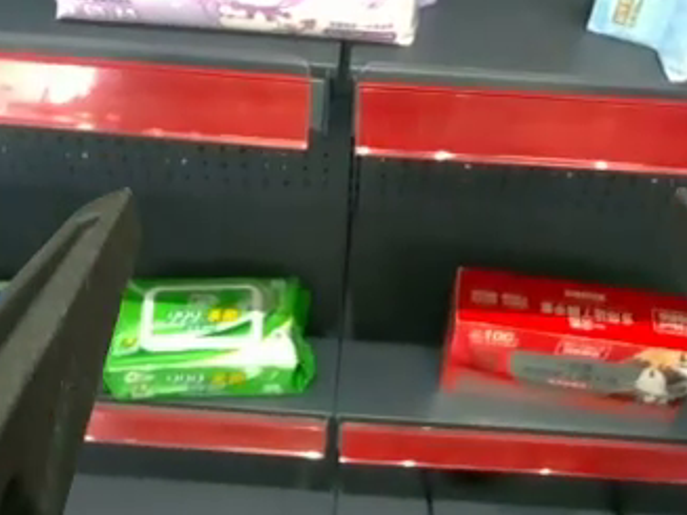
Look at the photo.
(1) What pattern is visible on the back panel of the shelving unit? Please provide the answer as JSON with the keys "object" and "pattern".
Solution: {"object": "shelf back panel", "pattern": "rows of small holes"}
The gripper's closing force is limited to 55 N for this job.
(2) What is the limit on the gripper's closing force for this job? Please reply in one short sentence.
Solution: The gripper's closing force is limited to 55 N.
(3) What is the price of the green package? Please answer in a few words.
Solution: The photo cannot show that.
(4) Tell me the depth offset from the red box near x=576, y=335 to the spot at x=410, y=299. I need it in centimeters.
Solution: 13.8
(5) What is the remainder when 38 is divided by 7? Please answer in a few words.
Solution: The remainder is 3.
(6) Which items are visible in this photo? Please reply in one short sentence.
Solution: Several packaged products are visible on dark shelves with glossy strips along their edges, along with part of a dark gripper.
